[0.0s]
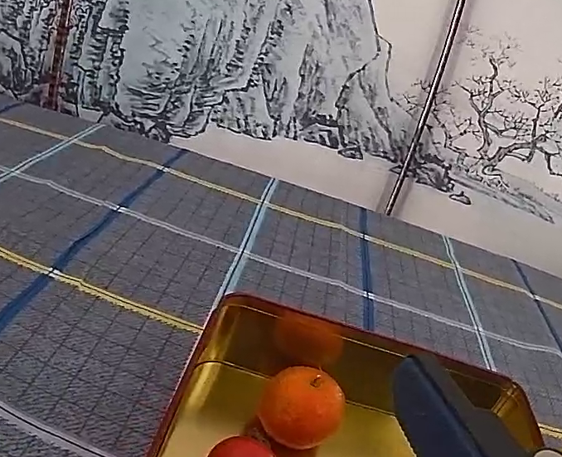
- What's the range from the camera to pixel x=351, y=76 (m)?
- I'd say 0.632 m.
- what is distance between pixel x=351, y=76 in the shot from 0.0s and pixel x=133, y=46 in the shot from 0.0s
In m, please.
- Somewhere around 0.284 m.
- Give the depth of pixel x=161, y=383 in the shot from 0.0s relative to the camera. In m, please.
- I'd say 0.244 m.
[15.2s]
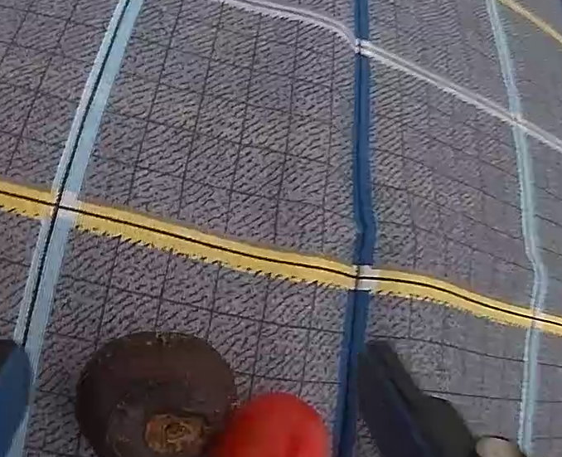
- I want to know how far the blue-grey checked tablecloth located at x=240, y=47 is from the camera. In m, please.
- Depth: 0.191 m.
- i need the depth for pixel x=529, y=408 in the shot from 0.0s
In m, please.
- 0.236 m or so.
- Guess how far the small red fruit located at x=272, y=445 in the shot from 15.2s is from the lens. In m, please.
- It's 0.122 m away.
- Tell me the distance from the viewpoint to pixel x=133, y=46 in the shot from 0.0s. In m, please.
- It's 0.607 m away.
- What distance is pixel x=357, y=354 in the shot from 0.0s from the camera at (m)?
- I'd say 0.257 m.
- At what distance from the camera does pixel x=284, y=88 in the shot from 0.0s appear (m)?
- Maybe 0.637 m.
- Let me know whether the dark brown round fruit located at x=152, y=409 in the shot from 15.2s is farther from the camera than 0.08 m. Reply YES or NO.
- YES.
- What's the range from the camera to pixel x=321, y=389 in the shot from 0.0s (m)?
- Maybe 0.227 m.
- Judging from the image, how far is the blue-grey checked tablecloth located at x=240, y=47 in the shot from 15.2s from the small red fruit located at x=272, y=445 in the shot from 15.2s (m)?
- My estimate is 0.144 m.
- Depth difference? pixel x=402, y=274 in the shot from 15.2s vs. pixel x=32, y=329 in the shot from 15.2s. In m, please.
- Something like 0.059 m.
